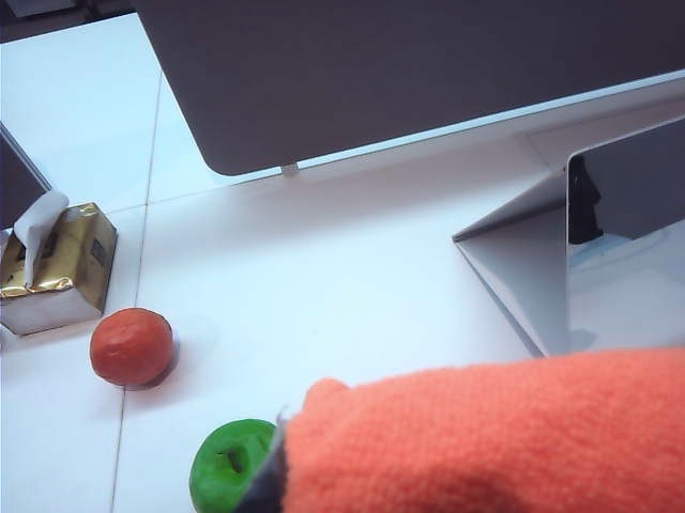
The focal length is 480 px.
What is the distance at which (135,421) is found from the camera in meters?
0.463

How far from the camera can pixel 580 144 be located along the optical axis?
633 mm

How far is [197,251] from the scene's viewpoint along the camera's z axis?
0.601 m

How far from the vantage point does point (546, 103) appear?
0.702 m

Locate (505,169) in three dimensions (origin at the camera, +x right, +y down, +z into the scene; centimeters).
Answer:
(19.7, -11.3, 62.3)

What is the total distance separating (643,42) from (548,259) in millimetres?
349

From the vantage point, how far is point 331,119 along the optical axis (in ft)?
2.023

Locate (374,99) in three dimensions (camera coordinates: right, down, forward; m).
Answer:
(0.028, -0.198, 0.609)

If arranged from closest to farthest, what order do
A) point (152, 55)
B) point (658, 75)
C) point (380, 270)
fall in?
point (380, 270), point (658, 75), point (152, 55)

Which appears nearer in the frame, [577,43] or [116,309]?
[116,309]

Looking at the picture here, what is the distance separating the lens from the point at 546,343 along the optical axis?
44.2 centimetres

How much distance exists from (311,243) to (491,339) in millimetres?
237

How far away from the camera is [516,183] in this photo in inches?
23.77

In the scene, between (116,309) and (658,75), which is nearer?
(116,309)

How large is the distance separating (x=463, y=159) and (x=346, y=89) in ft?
0.596

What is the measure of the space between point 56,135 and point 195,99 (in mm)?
422

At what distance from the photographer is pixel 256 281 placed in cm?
55.6

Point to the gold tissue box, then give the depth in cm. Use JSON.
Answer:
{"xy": [63, 263], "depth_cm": 53.0}
